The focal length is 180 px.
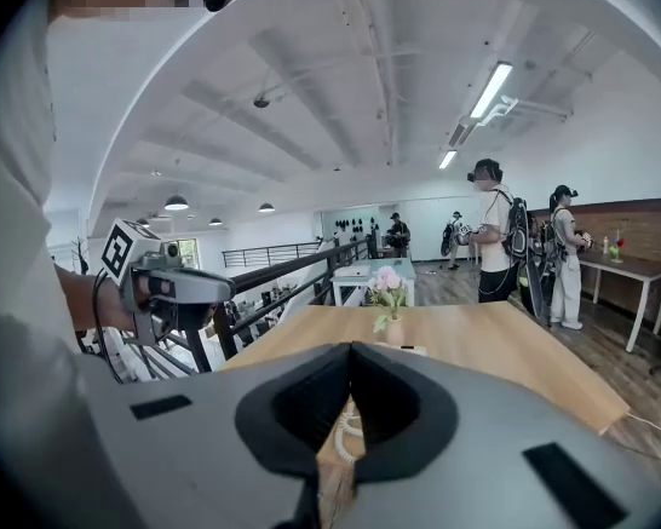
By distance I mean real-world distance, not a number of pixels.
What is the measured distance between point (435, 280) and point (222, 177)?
7.112 metres

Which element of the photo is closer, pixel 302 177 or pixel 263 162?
pixel 263 162

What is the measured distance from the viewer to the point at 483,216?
101.2 cm

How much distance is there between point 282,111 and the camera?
9.665ft

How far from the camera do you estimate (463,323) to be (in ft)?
2.129

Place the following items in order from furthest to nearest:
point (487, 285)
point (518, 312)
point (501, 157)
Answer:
1. point (501, 157)
2. point (487, 285)
3. point (518, 312)

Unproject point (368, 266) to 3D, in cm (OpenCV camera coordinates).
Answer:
(39.8, 2.7, 188.4)

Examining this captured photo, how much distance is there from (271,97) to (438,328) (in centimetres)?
347.5

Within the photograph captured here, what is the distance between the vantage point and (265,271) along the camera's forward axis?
1.060 m

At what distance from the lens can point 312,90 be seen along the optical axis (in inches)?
91.24

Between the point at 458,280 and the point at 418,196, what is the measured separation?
3.197m

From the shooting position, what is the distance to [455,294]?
2.706 m

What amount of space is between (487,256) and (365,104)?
11.143ft

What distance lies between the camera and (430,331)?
0.663 m

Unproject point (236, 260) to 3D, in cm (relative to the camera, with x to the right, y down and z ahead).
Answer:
(-404.6, -12.9, 754.5)

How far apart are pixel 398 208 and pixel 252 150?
15.704ft

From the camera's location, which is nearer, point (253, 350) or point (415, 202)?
point (253, 350)

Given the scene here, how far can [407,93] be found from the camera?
2.169 metres

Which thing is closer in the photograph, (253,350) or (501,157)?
(253,350)

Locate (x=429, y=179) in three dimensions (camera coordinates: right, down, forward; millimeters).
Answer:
(3155, -2751, 5033)

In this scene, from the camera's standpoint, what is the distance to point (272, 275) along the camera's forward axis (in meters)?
1.102

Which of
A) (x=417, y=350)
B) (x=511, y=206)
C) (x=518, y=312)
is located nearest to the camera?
(x=417, y=350)

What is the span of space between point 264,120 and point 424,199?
5006mm
